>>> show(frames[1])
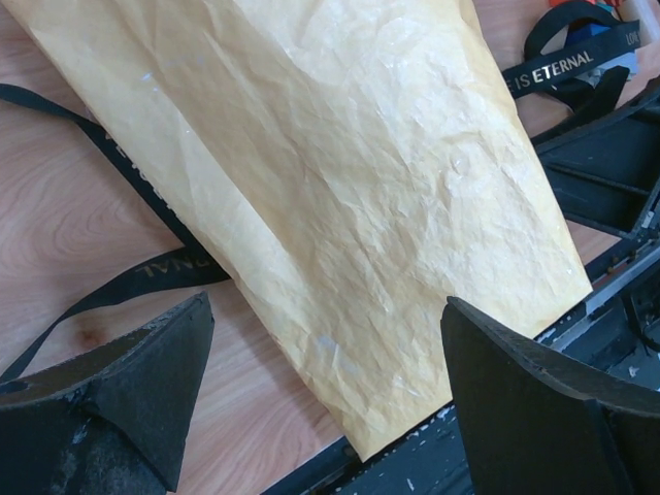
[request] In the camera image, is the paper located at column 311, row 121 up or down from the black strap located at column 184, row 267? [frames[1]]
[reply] up
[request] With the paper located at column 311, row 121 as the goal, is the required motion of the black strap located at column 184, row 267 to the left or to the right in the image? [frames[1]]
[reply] right
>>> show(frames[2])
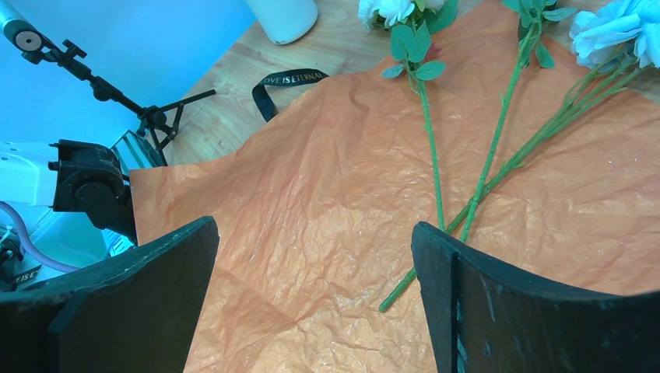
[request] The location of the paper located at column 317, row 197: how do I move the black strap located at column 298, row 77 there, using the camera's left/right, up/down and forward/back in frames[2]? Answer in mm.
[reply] right: 31; down: 176; back: 129
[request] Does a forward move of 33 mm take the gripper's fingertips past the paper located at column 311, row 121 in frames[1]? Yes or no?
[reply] no
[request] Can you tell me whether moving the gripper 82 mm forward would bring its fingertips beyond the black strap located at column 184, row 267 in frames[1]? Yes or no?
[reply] yes
